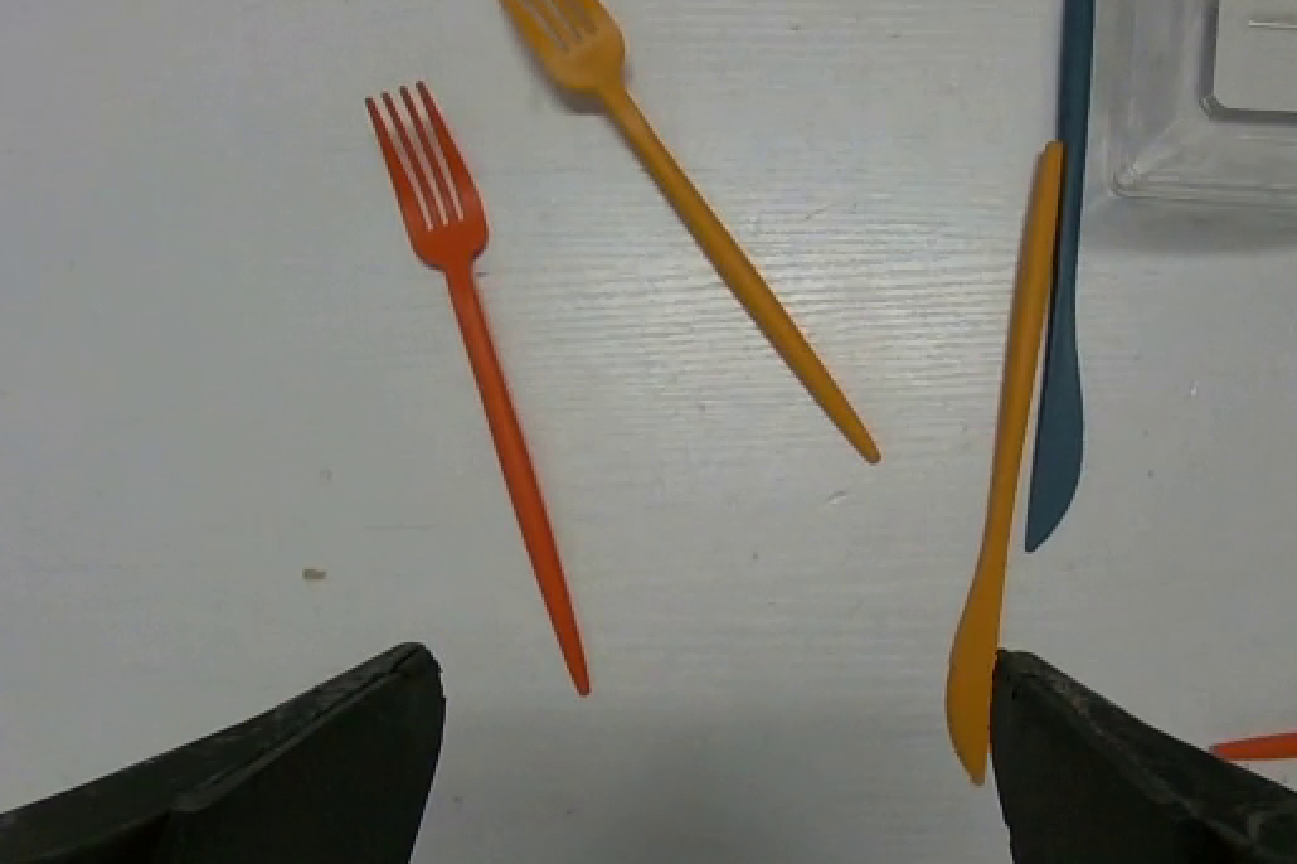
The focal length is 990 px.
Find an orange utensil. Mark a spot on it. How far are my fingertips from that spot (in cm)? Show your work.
Where the fingertips would meet: at (711, 672), depth ≈ 14.9 cm
Orange utensil: at (444, 212), depth ≈ 28.7 cm
Ahead = object depth - fingertip depth = 28.7 - 14.9 = 13.8 cm
Right of the fingertips ≈ -8.3 cm
Down from the fingertips ≈ -11.8 cm
Straight-line distance = sqrt(ahead^2 + right^2 + down^2) = sqrt(13.8^2 + (-8.3)^2 + (-11.8)^2) = 20.0 cm
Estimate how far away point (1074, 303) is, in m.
0.291
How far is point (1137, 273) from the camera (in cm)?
29.1
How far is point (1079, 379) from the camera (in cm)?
29.2
